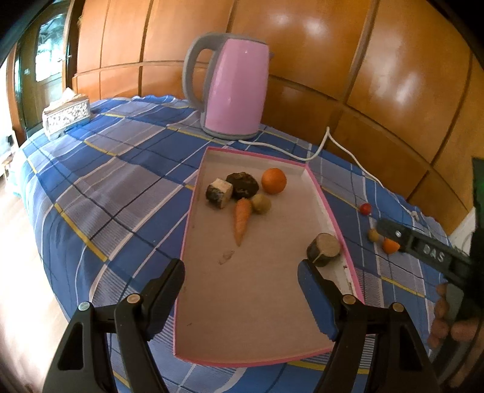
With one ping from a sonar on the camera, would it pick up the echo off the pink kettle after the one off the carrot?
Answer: yes
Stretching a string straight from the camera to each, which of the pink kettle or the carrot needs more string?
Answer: the pink kettle
